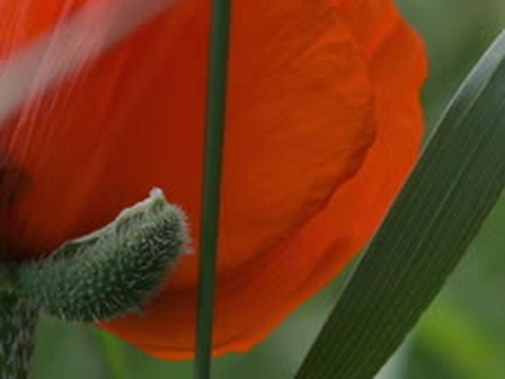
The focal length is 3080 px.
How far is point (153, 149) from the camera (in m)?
0.459
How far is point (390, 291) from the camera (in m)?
0.445
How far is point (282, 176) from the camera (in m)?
0.459
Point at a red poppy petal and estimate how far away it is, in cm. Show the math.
Location: (328, 224)
Endpoints: (187, 357), (421, 47)
Span in the image = sqrt((421 - 187)^2 + (357 - 47)^2) = 388 px
Real span ≈ 6.1 cm
Distance from the camera = focal length * real span / span in the image = 3080 * 6.1 / 388 = 48.4 cm
